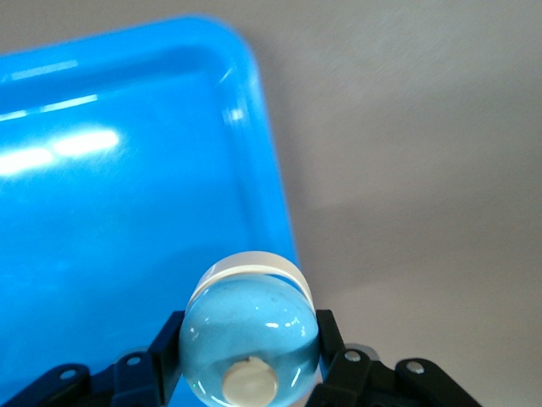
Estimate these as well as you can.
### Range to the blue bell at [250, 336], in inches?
roughly 4.6 in

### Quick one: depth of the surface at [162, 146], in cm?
roughly 22.0 cm

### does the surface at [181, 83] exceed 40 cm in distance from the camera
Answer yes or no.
no

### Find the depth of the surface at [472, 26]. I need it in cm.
roughly 21.4 cm

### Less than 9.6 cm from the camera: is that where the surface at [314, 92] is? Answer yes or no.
no

